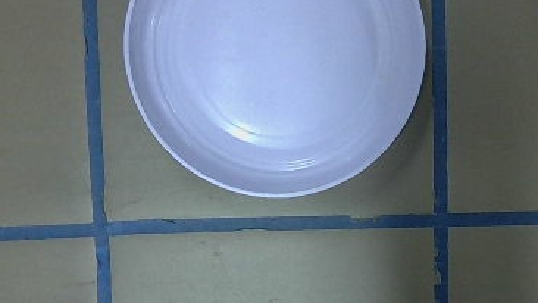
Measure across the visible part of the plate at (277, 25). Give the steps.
Real span ~ 20.1 cm
Edge pixels: (125, 45), (425, 45)
Span in the image = 425 - 125 = 300 px
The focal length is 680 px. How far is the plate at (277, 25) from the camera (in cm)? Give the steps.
Distance from the camera = focal length * real span / span in the image = 680 * 20.1 / 300 = 45.6 cm
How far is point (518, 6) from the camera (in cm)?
47.9
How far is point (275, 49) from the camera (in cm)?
47.5
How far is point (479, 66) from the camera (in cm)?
48.1
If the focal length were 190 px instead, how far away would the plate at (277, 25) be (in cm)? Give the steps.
Distance from the camera = focal length * real span / span in the image = 190 * 20.1 / 300 = 12.7 cm
